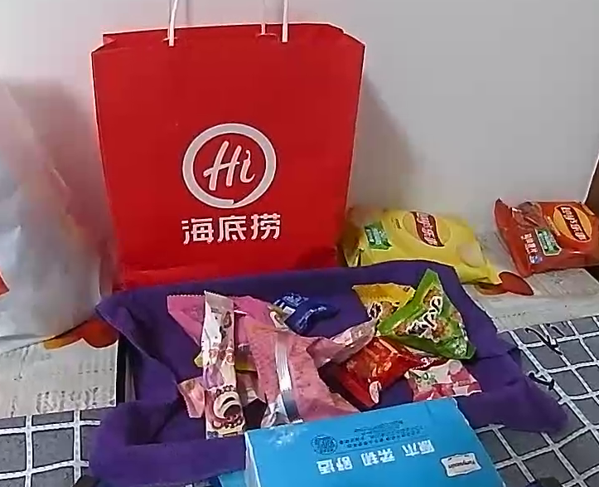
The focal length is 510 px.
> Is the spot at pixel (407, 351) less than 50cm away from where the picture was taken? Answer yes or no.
Yes.
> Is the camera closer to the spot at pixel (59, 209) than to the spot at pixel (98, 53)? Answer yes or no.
No.
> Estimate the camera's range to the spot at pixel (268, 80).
The camera is 41.9cm from the spot at pixel (268, 80).
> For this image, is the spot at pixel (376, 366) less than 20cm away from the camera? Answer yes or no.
No.
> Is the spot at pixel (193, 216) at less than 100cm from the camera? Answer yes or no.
Yes.
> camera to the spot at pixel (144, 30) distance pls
Its depth is about 46.1cm.
